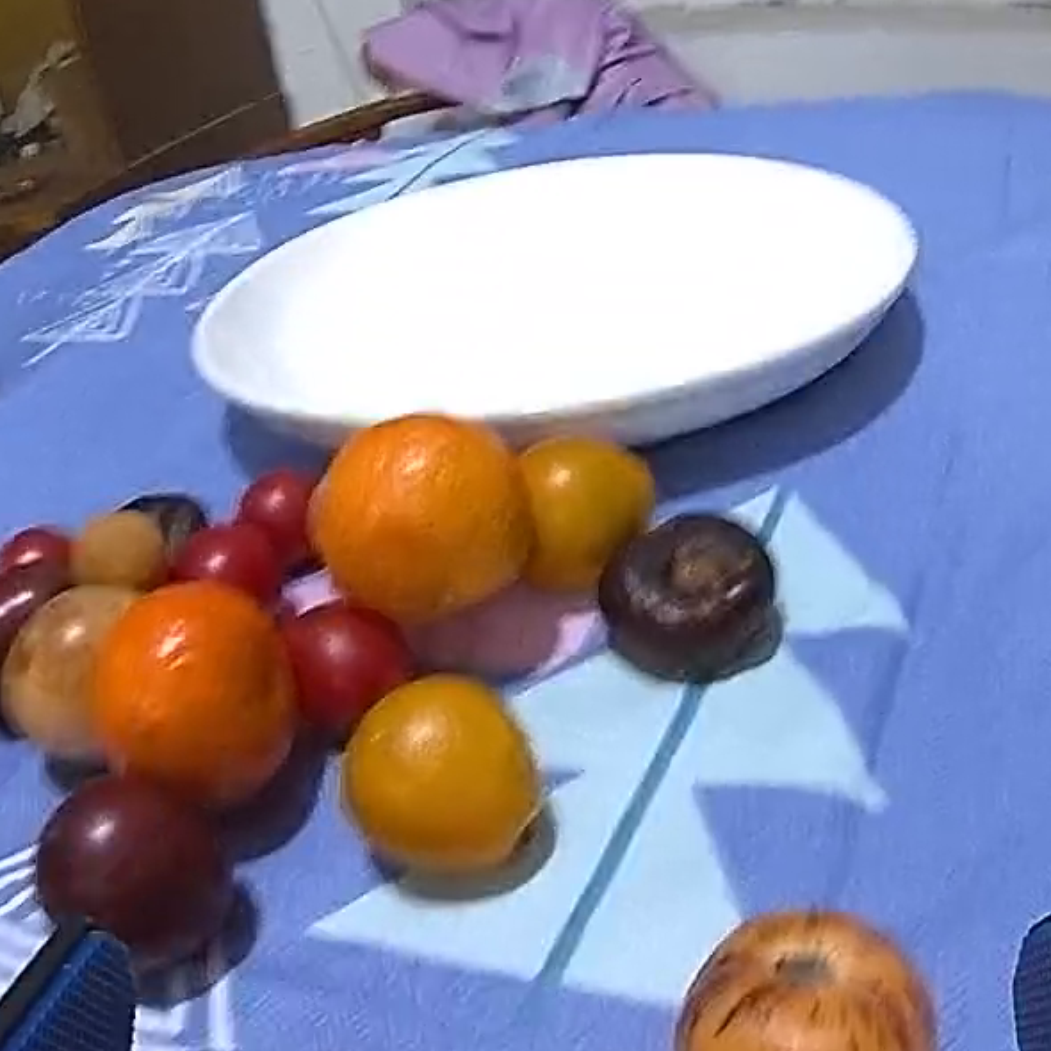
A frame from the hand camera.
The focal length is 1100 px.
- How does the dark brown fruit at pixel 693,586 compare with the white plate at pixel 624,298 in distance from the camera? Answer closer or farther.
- Closer.
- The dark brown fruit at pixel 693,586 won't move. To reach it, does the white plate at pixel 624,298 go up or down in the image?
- Down.
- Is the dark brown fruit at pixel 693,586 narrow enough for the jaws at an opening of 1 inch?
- No.
